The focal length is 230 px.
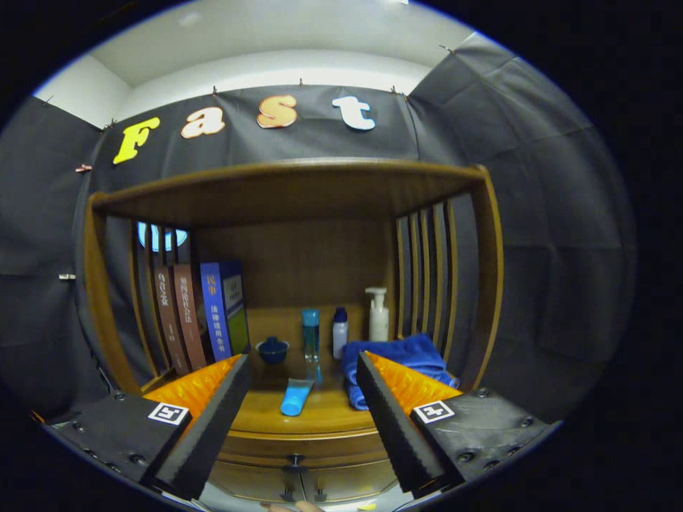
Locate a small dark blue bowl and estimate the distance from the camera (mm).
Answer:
(272, 349), 460 mm

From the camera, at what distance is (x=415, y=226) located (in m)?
0.526

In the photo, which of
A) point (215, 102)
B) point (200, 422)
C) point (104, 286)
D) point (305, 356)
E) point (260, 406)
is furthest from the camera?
point (215, 102)

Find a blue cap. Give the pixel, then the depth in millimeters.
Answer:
(340, 332), 491 millimeters

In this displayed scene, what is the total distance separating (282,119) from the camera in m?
0.891

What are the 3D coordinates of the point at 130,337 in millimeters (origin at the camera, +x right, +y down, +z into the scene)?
(-1023, 464, 724)

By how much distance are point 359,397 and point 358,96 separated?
1.405 meters

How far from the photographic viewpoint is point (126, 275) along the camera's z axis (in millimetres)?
721

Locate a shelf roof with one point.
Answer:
(291, 186)

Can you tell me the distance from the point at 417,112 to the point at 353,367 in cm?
137.7

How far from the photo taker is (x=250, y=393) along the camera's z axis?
334 millimetres

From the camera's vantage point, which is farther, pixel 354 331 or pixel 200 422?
pixel 354 331

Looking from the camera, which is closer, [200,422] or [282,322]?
[200,422]

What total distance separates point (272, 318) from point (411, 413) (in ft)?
1.796

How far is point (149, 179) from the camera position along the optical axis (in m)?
0.768

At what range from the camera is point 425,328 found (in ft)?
1.512

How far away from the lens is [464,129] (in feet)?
2.631

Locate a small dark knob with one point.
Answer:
(294,466)

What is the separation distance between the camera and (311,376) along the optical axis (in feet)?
1.369

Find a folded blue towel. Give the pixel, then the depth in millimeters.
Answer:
(401, 355), 369 millimeters

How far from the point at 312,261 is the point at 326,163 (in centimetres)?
36.7

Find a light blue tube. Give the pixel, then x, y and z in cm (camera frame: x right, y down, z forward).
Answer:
[295,397], at (-6.9, 28.1, 32.8)

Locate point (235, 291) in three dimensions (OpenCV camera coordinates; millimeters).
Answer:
(-231, 91, 470)
